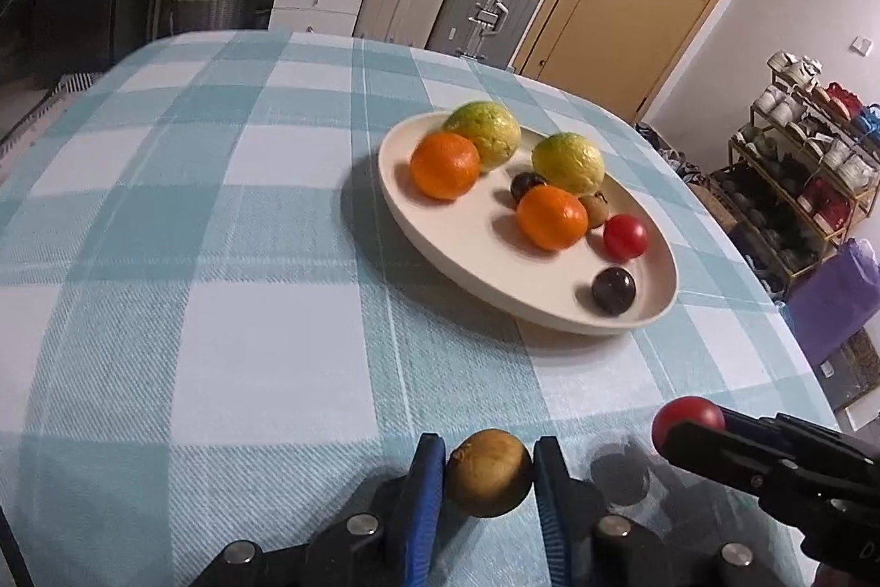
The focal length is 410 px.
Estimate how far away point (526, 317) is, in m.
0.21
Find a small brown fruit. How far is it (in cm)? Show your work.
Pixel: (488, 471)
Opposite edges: (457, 507), (522, 442)
Size in pixels = sqrt((522 - 457)**2 + (507 - 442)**2) = 92 px
Real size ~ 3.0 cm
Depth = focal length * real size / size in pixels = 410 * 3.0 / 92 = 13.4 cm
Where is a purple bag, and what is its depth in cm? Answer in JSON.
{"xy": [840, 296], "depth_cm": 125.2}
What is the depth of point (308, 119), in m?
0.28
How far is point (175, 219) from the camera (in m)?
0.18
